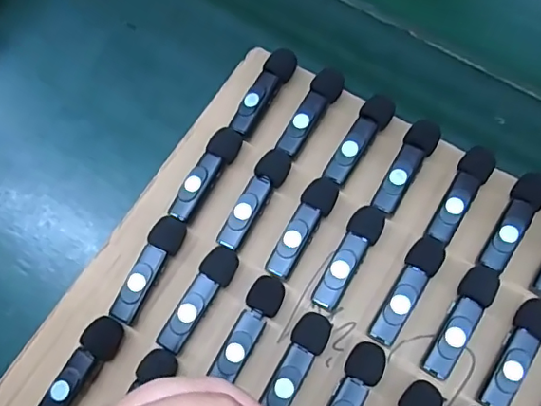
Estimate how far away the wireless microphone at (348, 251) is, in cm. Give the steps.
Opposite edges: (375, 207), (324, 308)
Physical span across the view ≈ 6.6 cm
Span in the image = √((375 - 324)² + (308 - 207)²) = 113 px
Focal length ≈ 530 px
Depth = focal length × physical span / span in the image = 530 × 6.6 / 113 = 31.0 cm
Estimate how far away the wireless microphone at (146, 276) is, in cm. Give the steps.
Opposite edges: (175, 218), (122, 322)
Physical span across the view ≈ 6.8 cm
Span in the image = √((175 - 122)² + (322 - 218)²) = 117 px
Depth = focal length × physical span / span in the image = 530 × 6.8 / 117 = 30.8 cm
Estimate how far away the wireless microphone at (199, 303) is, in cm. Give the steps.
Opposite edges: (229, 249), (168, 351)
Physical span across the view ≈ 6.7 cm
Span in the image = √((229 - 168)² + (351 - 249)²) = 119 px
Depth = focal length × physical span / span in the image = 530 × 6.7 / 119 = 29.8 cm
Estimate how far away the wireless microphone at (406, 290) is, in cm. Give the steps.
Opposite edges: (436, 239), (376, 340)
Physical span across the view ≈ 6.6 cm
Span in the image = √((436 - 376)² + (340 - 239)²) = 117 px
Depth = focal length × physical span / span in the image = 530 × 6.6 / 117 = 29.9 cm
